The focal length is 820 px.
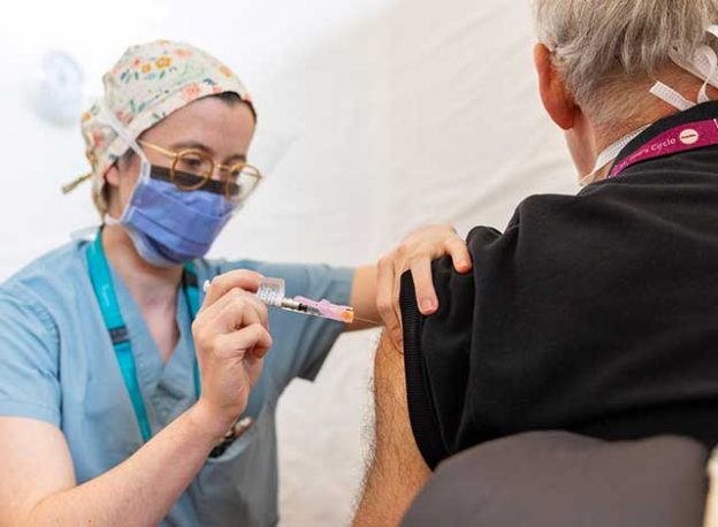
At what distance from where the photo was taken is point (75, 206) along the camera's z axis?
2.21 meters

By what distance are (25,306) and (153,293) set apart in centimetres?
25

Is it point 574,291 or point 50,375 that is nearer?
point 574,291

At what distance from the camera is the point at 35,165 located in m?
2.15

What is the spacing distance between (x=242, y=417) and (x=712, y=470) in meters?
1.13

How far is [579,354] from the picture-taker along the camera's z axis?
2.52 ft

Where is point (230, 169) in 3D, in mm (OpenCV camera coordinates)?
(-243, -178, 1544)

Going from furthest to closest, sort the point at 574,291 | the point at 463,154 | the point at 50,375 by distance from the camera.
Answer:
the point at 463,154, the point at 50,375, the point at 574,291

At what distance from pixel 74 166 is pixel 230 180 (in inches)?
33.2

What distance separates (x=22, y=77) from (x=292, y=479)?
4.23 feet

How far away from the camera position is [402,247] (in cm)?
110

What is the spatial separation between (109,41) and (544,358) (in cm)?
178

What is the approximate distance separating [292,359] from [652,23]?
102cm

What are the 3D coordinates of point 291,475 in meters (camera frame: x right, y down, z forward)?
(-0.19, 0.59, 2.27)

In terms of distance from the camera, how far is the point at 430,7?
2.16 m

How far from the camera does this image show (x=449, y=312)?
0.87m

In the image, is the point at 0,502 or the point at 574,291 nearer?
the point at 574,291

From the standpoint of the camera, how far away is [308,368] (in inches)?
67.9

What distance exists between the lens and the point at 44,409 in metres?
1.31

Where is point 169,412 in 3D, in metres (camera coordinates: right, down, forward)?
(-0.35, 0.28, 1.51)

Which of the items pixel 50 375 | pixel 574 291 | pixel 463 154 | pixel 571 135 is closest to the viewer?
pixel 574 291

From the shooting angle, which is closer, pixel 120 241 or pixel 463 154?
pixel 120 241

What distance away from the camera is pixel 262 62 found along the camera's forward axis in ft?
7.43
